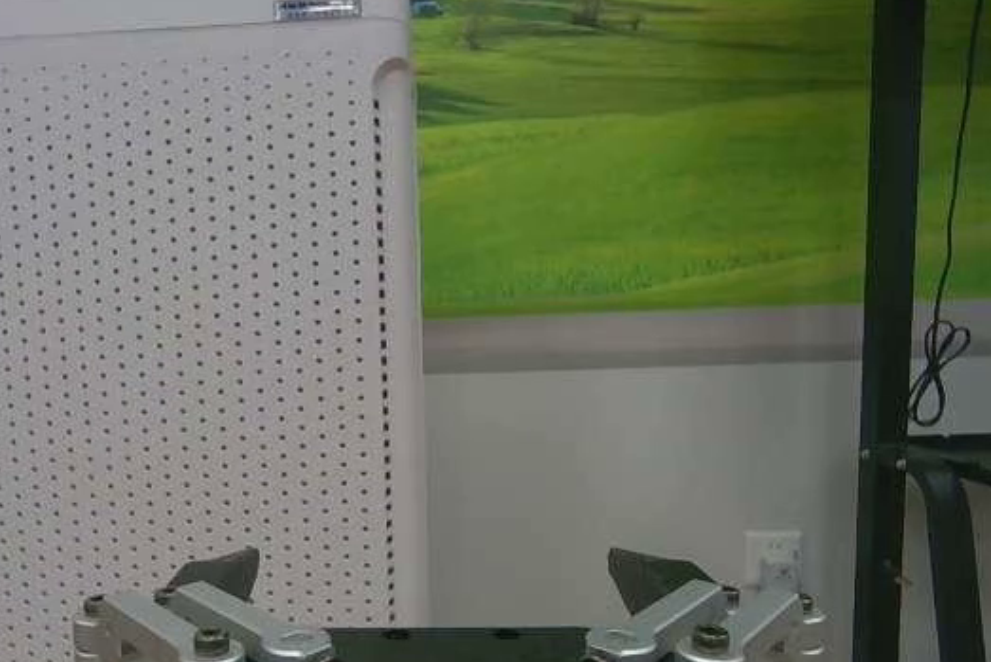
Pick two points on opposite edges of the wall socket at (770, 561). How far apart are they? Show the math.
Real span: about 7.9 cm
Opposite edges: (745, 561), (800, 561)
Span in the image = 800 - 745 = 55 px
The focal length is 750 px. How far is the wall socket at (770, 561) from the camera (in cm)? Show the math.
Depth = focal length * real span / span in the image = 750 * 7.9 / 55 = 107.7 cm
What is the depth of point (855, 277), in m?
1.080
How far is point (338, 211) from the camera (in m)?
0.615
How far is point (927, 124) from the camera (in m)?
1.048
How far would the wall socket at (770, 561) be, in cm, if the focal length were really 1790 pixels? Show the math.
Depth = focal length * real span / span in the image = 1790 * 7.9 / 55 = 257.1 cm
